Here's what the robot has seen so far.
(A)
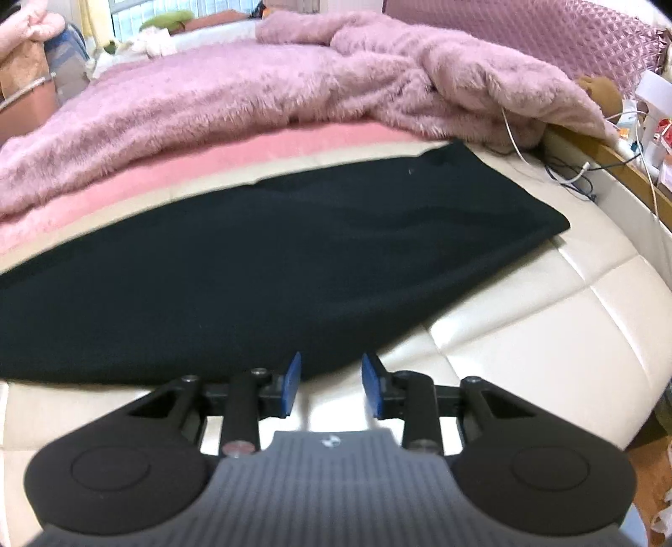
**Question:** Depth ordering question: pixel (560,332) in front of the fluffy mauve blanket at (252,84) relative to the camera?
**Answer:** Yes

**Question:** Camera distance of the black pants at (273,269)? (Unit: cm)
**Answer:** 22.3 centimeters

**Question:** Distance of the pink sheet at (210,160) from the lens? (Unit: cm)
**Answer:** 40.0 centimeters

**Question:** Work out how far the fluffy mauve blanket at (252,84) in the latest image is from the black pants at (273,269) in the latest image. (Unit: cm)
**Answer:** 35.5 centimeters

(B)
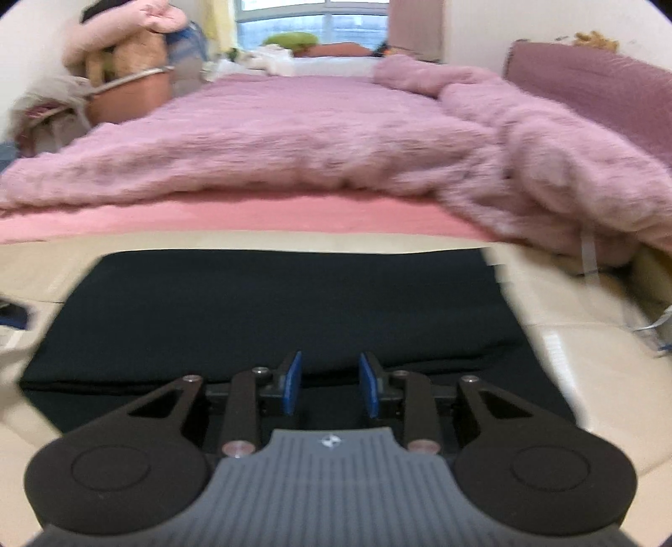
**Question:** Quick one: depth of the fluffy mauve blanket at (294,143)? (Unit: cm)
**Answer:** 40.5 centimeters

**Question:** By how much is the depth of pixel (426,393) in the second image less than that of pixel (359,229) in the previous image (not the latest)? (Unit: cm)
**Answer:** 16.6 centimeters

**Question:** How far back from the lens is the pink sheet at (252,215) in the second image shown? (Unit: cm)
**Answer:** 40.4 centimeters

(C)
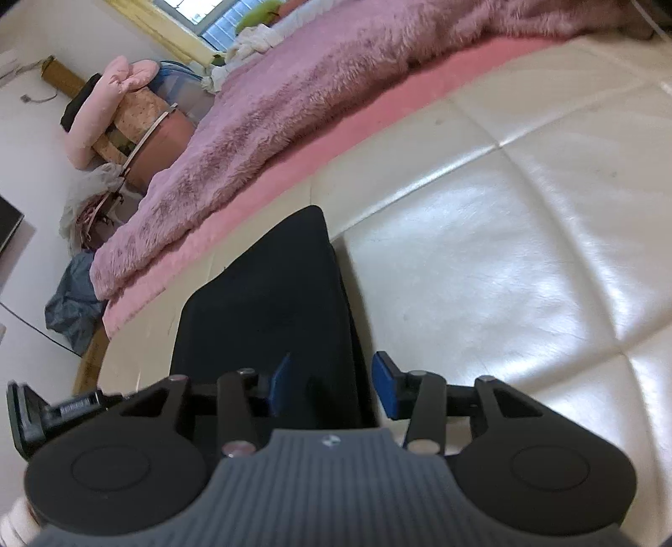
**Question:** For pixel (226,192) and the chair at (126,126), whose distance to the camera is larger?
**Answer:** The chair at (126,126)

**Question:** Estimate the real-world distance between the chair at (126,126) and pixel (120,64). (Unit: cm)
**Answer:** 44.3 centimeters

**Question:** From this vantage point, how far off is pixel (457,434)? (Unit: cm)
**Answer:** 12.4 centimeters

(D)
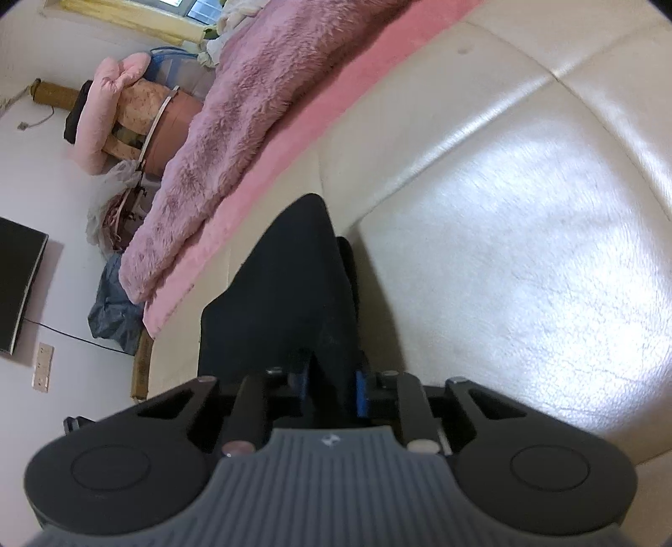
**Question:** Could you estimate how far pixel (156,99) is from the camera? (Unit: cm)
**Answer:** 145.1 centimeters

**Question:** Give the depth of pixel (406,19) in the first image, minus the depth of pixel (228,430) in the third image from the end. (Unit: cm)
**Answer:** 140.9 centimeters

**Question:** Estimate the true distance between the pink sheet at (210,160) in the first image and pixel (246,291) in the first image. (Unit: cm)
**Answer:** 28.1 centimeters

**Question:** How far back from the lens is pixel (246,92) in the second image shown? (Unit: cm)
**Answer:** 115.7 centimeters

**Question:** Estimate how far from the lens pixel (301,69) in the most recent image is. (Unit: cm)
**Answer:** 29.3 centimeters

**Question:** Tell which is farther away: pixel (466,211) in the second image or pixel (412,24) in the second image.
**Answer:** Pixel (412,24) in the second image

